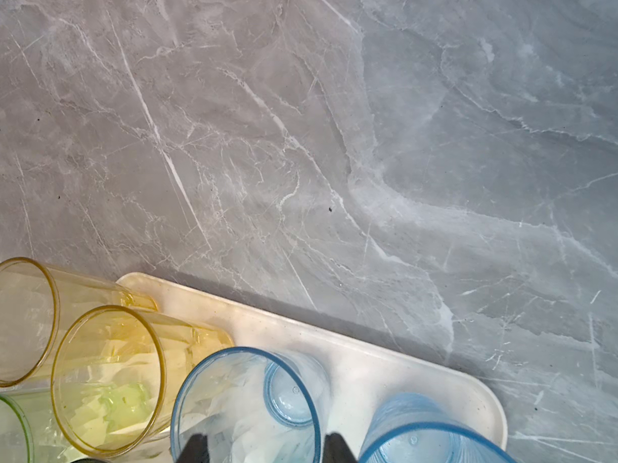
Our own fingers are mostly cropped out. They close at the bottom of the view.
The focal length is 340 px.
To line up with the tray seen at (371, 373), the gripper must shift right.
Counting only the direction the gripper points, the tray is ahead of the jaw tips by 0.155 m.
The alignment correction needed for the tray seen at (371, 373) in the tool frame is 0.089 m to the right and 0.127 m down.
